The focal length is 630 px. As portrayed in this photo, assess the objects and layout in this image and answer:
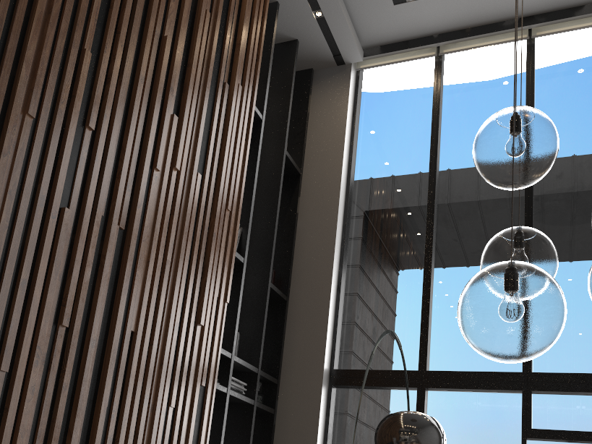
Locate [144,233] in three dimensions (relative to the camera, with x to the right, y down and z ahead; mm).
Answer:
(-885, 70, 3728)

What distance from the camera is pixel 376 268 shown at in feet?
20.3

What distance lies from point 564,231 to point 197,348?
3457mm

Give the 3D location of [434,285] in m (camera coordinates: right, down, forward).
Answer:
(1.28, 0.59, 5.90)

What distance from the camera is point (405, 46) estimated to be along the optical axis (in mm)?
6958

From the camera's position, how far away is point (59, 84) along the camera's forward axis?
3.23 metres

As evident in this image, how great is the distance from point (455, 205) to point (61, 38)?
4.02 meters

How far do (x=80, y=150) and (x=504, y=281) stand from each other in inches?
98.4

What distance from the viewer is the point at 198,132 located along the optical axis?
174 inches

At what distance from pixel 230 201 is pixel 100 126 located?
1.44 meters

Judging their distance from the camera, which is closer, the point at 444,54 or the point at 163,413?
the point at 163,413

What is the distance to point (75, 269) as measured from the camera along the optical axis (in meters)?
3.12

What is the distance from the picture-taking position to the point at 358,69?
7.13 meters

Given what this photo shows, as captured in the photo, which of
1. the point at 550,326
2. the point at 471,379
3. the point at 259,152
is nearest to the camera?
the point at 550,326

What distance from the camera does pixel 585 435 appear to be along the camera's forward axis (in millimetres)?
4792

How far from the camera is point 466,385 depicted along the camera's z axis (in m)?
5.28

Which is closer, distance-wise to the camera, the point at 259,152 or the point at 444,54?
the point at 259,152

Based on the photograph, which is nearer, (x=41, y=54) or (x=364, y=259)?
(x=41, y=54)

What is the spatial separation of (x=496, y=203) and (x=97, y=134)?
154 inches

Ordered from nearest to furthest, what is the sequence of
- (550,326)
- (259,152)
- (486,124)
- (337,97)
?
1. (550,326)
2. (486,124)
3. (259,152)
4. (337,97)

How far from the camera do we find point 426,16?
21.9 feet

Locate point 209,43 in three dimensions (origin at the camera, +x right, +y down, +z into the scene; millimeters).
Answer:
(-609, -1213, 4695)

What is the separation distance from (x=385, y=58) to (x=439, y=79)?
2.12ft
